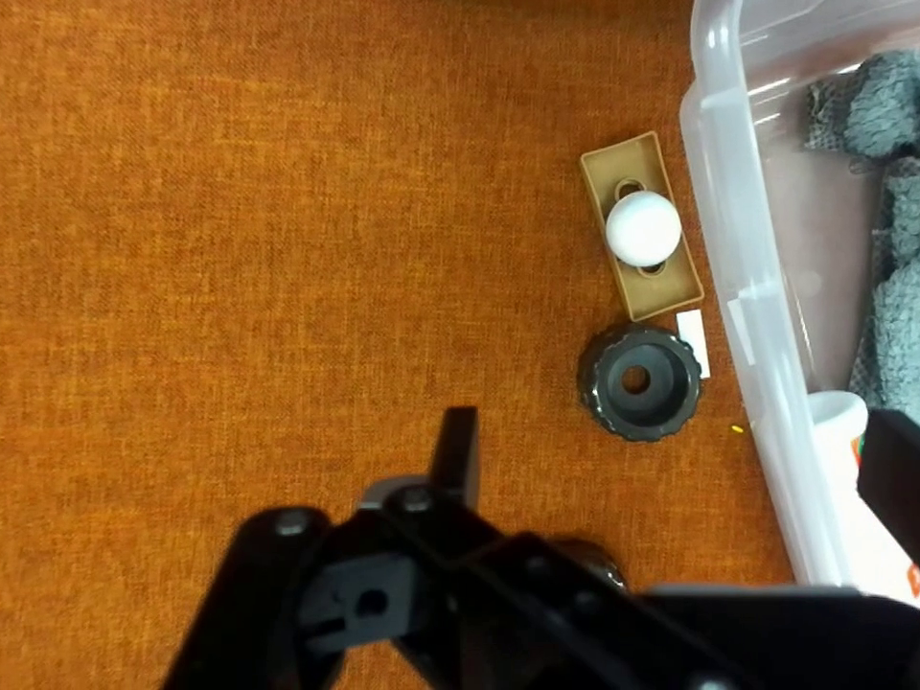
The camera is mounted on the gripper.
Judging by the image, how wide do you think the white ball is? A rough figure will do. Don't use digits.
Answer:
Four centimetres.
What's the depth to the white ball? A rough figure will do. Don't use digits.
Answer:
Thirty-four centimetres.
